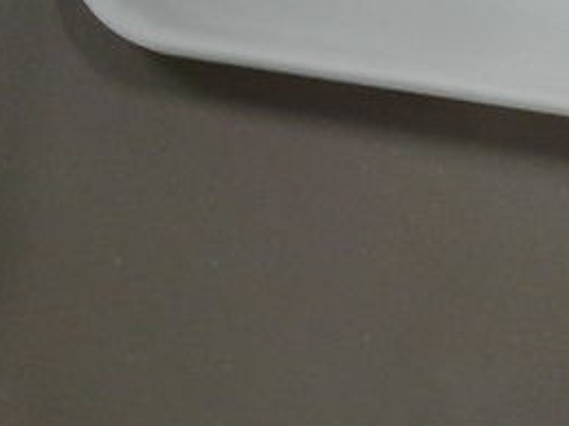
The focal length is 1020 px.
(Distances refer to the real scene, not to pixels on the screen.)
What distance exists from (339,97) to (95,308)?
0.082 metres

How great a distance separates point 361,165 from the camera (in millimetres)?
258

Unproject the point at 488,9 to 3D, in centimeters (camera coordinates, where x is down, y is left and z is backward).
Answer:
(-5.3, -5.3, -26.1)

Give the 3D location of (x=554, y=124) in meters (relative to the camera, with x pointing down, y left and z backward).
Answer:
(-0.022, -0.068, -0.254)

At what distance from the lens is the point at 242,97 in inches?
10.45

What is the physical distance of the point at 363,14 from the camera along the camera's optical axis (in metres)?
0.265

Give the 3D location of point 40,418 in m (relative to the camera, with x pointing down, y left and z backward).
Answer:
(0.051, 0.061, -0.258)

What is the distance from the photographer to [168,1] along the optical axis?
0.894ft

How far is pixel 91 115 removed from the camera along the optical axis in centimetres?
27.0

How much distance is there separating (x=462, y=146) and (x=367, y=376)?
62mm

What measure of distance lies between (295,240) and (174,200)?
0.109 ft

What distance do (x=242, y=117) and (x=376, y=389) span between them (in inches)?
3.04

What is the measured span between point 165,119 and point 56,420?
0.081 metres

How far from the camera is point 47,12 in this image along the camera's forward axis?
0.907ft

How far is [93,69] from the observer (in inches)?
10.72

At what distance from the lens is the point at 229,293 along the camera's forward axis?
25.8cm

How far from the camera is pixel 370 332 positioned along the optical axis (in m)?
0.252

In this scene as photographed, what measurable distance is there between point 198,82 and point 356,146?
0.149ft
